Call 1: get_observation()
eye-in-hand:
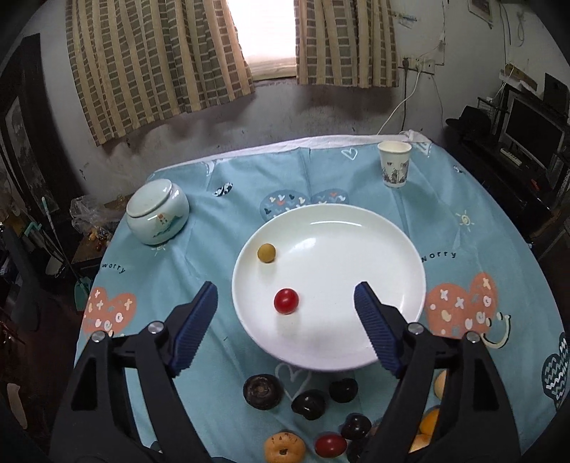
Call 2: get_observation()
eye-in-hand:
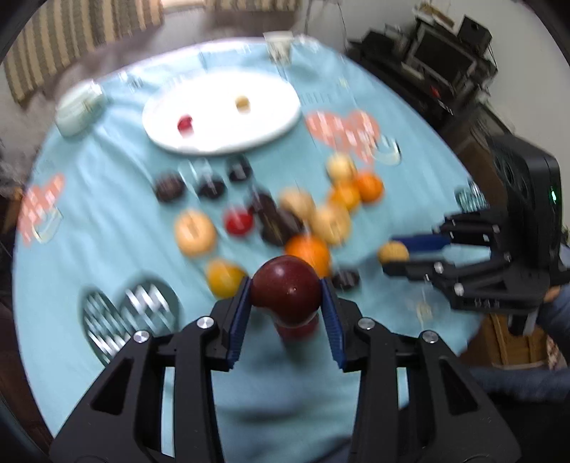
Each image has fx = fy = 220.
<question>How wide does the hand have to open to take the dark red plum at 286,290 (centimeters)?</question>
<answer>3.7 centimeters</answer>
